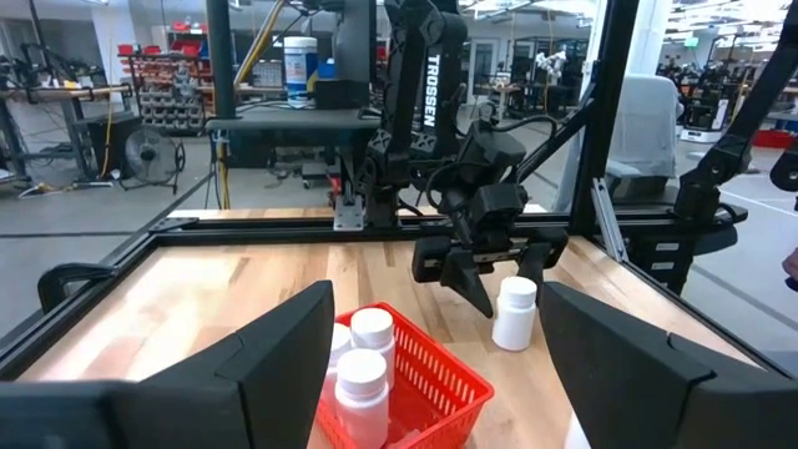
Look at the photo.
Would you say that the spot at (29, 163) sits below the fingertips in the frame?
No.

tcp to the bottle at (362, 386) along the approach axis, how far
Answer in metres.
0.127 metres ahead.

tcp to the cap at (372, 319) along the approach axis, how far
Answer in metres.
0.201 metres ahead.

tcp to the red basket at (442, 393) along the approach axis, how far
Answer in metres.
0.170 metres ahead.

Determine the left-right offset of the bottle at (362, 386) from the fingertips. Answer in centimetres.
Approximately 3.8 centimetres left.

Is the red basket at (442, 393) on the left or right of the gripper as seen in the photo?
Confirmed: right.

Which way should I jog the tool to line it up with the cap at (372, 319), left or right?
From what I can see, left.

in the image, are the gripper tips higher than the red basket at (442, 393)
Yes.

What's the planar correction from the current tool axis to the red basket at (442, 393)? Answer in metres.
You'd move 0.022 metres right and 0.187 metres down.

